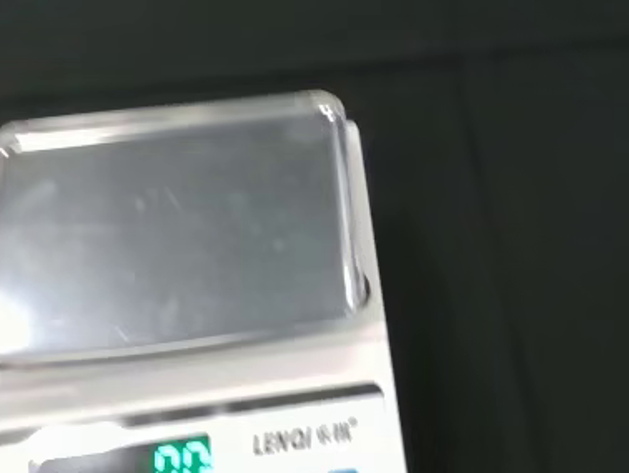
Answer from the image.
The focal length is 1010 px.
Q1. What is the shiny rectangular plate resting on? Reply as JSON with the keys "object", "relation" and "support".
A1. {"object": "shiny rectangular plate", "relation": "on", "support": "digital scale"}

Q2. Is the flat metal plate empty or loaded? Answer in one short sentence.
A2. The part of the plate in view is empty.

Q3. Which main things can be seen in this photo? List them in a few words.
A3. digital scale, dark surface

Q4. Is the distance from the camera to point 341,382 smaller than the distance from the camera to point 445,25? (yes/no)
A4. yes

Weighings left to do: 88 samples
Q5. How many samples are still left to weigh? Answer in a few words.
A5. 88 samples

